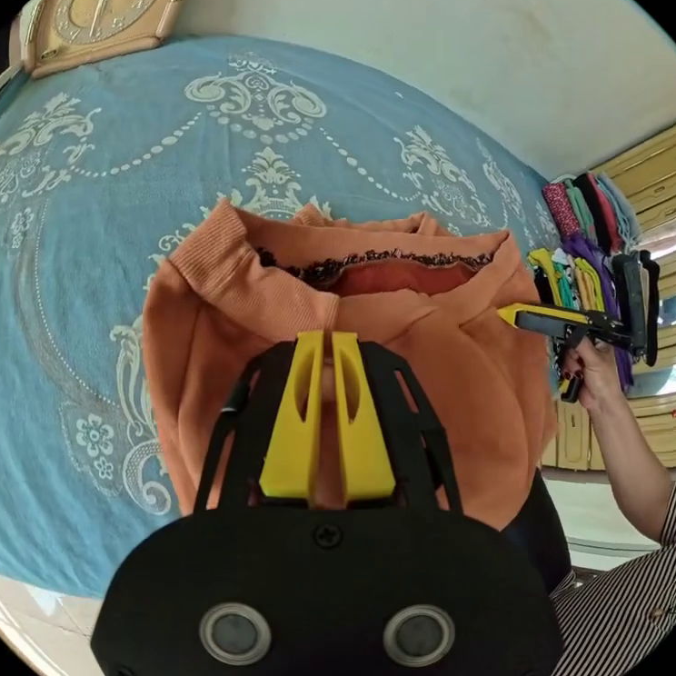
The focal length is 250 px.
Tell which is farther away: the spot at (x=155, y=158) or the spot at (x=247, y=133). the spot at (x=247, y=133)
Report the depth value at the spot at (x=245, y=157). approximately 11.7 inches
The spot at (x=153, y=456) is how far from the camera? approximately 7.4 inches
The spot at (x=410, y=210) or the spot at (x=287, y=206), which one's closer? the spot at (x=287, y=206)
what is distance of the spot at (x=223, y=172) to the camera approximately 11.0 inches
